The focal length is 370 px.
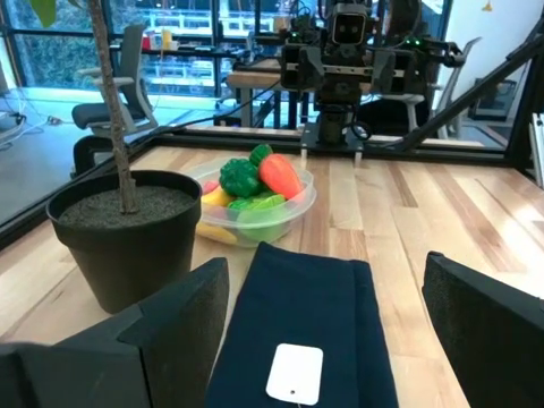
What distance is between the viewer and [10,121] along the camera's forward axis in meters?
4.046

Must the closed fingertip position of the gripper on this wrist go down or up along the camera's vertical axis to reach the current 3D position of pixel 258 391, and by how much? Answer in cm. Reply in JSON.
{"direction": "down", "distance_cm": 10.5}

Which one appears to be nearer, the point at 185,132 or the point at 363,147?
the point at 363,147

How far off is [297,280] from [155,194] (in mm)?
158

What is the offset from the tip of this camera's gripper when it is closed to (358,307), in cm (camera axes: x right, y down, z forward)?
(6.3, 7.3, 21.8)

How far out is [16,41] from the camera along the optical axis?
4.363 meters

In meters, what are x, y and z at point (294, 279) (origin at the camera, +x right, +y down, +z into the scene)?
(0.022, 0.073, 0.354)

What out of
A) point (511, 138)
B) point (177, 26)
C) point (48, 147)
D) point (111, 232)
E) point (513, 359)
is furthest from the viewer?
point (177, 26)

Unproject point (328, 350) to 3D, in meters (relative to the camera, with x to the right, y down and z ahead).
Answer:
(0.043, 0.112, 0.277)

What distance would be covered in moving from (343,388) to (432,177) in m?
0.496

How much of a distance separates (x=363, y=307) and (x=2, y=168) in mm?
3716

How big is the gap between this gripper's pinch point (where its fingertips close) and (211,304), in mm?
36

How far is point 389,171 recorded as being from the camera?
664mm

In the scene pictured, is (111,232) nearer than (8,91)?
Yes

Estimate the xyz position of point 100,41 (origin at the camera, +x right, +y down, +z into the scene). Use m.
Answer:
(-0.123, -0.117, 0.269)

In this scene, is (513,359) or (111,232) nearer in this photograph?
(513,359)

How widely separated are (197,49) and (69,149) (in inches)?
68.51

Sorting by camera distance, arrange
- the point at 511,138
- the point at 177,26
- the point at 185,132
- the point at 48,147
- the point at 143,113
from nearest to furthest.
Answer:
the point at 511,138
the point at 185,132
the point at 143,113
the point at 48,147
the point at 177,26

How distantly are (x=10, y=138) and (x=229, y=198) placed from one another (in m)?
4.347

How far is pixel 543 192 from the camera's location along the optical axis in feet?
1.943

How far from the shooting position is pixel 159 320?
68mm

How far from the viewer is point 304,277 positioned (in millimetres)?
357

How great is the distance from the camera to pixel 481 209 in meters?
0.530

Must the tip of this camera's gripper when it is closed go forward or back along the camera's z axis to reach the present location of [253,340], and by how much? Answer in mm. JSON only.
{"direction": "forward", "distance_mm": 176}

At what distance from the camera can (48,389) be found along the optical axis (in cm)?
4.0

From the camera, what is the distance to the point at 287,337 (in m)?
0.290

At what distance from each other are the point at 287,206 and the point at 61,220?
22.3 cm
